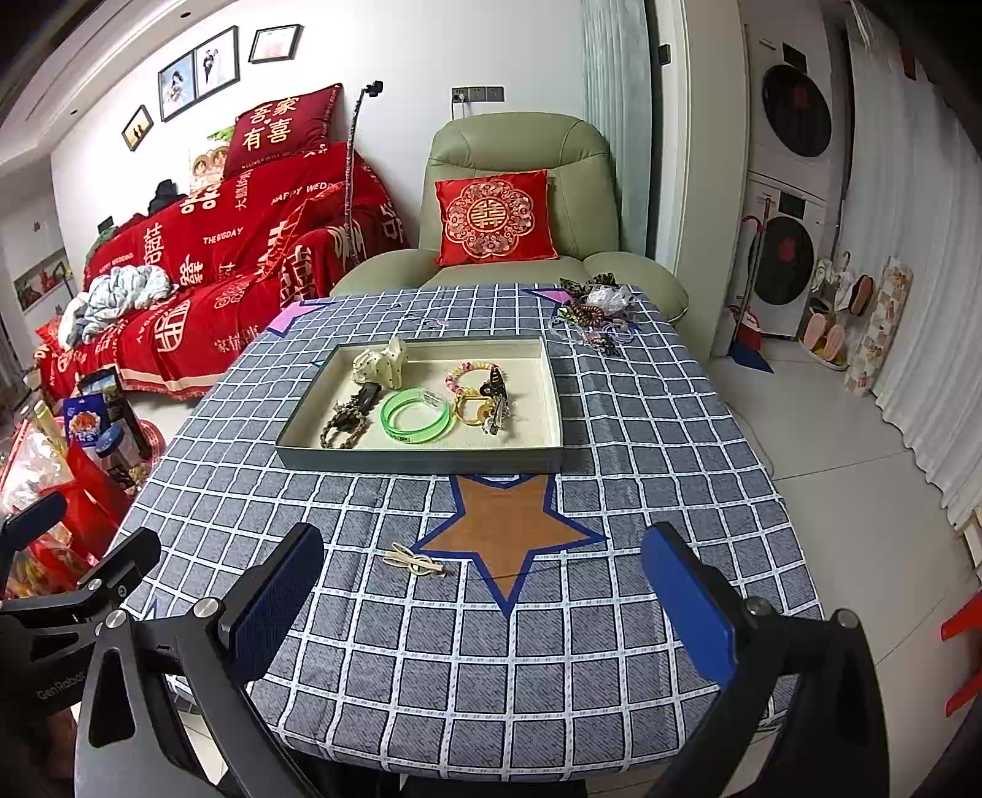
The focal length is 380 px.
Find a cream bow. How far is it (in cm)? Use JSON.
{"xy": [383, 362], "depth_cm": 43.1}
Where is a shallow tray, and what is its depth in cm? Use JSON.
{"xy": [417, 460], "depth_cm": 34.5}
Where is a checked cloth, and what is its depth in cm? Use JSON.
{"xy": [615, 442], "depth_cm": 37.5}
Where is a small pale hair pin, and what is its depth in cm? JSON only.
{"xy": [415, 560], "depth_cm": 28.7}
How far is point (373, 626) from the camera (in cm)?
24.5
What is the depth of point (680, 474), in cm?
33.7
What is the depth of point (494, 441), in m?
0.39
